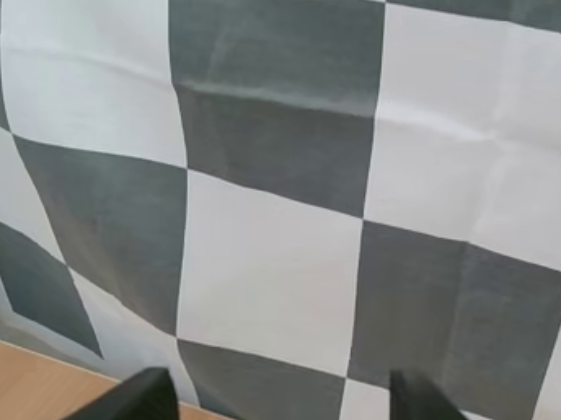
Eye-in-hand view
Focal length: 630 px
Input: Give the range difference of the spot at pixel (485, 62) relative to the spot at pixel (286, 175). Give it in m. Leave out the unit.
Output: -0.105
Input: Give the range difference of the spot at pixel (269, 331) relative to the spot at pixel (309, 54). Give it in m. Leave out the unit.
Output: 0.122
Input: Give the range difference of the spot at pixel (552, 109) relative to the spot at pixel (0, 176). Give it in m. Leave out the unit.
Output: -0.277
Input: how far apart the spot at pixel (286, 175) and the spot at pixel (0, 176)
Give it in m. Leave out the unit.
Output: 0.319
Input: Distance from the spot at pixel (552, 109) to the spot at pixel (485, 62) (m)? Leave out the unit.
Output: 0.050
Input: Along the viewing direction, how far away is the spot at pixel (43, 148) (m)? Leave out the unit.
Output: 0.574
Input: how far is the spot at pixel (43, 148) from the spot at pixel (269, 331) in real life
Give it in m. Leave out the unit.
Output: 0.252
